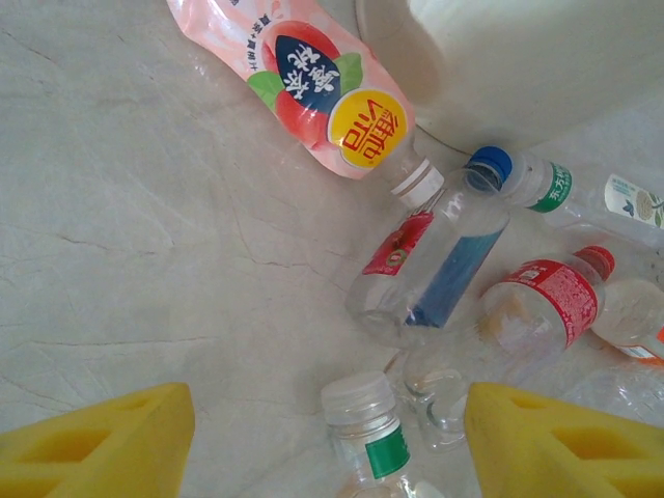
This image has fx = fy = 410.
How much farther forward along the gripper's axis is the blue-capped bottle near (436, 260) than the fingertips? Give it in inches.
Roughly 6.0 inches ahead of the tips.
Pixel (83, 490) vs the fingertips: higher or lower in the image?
In the image, pixel (83, 490) appears lower than the fingertips.
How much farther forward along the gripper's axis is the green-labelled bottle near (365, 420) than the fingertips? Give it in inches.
Roughly 3.5 inches ahead of the tips.
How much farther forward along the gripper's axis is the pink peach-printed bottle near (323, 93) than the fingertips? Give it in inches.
Roughly 6.7 inches ahead of the tips.
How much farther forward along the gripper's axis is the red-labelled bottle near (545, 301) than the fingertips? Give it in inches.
Roughly 6.2 inches ahead of the tips.
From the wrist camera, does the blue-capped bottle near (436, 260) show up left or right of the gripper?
The answer is right.
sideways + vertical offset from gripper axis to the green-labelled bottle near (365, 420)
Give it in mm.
The sideways and vertical offset from the gripper's axis to the green-labelled bottle near (365, 420) is 21 millimetres to the right and 105 millimetres down.
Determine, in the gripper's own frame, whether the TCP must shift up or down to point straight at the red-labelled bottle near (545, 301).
For pointing at the red-labelled bottle near (545, 301), the required vertical shift in the gripper's frame is down.
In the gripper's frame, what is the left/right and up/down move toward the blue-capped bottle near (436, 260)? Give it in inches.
To line the gripper up with the blue-capped bottle near (436, 260) in its own frame, it should move 2.6 inches to the right and 1.7 inches down.
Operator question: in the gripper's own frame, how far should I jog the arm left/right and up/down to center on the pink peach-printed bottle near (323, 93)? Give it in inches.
It's 0.1 inches to the left and 2.0 inches up in the gripper's frame.
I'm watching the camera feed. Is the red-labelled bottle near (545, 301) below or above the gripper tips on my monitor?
The red-labelled bottle near (545, 301) appears above the gripper tips in the picture.
